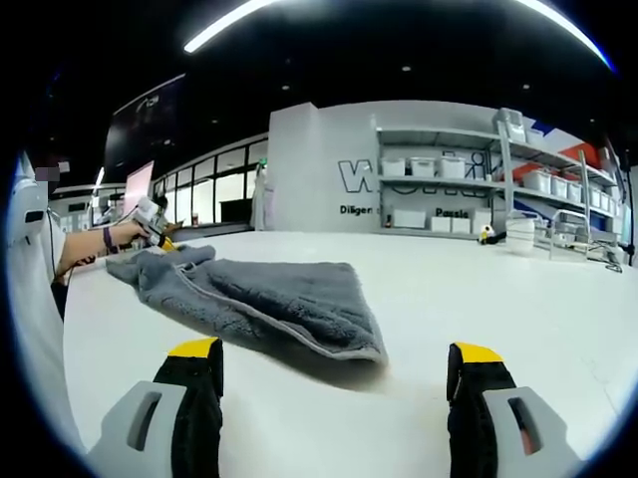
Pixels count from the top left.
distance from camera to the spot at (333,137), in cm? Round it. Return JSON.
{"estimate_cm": 271}
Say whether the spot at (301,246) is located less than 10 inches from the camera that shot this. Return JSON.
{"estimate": false}
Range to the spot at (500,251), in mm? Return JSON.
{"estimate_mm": 584}
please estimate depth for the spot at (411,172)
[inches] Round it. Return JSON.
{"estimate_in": 83}
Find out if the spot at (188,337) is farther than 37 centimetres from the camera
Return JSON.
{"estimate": false}
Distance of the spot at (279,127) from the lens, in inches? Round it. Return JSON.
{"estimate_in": 109}
